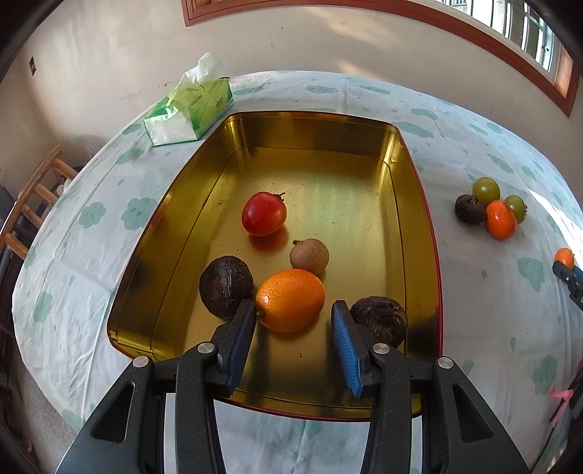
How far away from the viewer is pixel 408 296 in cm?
13.6

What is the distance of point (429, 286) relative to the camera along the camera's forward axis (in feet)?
0.342

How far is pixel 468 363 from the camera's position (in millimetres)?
111

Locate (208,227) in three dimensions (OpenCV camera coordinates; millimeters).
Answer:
(-71, -17, 182)

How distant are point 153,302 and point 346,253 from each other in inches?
5.78

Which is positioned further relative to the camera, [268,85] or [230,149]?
[268,85]

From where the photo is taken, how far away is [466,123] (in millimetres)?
318

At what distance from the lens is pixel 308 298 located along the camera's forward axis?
121 millimetres

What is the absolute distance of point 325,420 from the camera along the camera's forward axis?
7.0 centimetres

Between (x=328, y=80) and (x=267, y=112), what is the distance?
1.029 ft

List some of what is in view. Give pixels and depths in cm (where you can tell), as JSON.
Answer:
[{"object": "gold tin tray", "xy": [364, 153], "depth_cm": 22.1}, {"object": "brown longan", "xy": [309, 256], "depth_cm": 14.5}, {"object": "green tissue pack", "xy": [190, 109], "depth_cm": 23.4}, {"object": "wooden chair", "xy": [45, 194]}, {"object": "dark fruit", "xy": [469, 208], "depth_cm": 16.6}, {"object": "orange kumquat", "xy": [290, 300], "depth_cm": 11.7}]

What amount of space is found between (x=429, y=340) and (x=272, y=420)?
10.1 centimetres

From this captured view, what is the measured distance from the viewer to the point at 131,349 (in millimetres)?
98

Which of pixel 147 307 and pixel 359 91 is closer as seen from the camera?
pixel 147 307

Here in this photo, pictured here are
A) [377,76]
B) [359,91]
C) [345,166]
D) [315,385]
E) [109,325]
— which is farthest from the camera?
[377,76]

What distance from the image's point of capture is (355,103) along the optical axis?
31.7 centimetres

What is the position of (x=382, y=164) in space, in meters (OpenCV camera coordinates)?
(0.098, -0.090, 0.219)

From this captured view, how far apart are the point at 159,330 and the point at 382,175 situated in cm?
24.5
